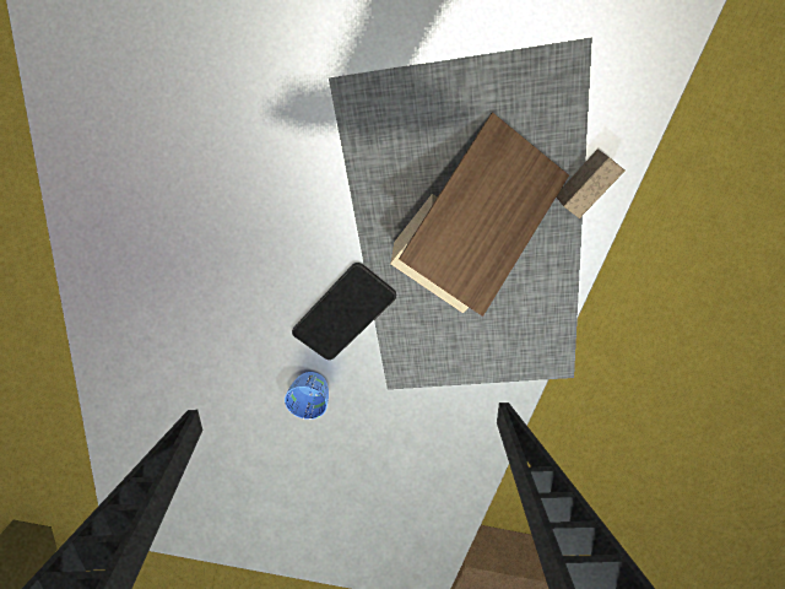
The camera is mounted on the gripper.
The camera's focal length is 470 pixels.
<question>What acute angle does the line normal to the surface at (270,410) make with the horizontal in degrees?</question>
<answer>90 deg.</answer>
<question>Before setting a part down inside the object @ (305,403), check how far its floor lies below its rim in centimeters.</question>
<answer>3.8 centimetres.</answer>
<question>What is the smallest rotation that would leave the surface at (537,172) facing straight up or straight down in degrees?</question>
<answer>31 deg.</answer>
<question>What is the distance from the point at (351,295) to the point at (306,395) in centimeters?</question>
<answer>18.8 centimetres.</answer>
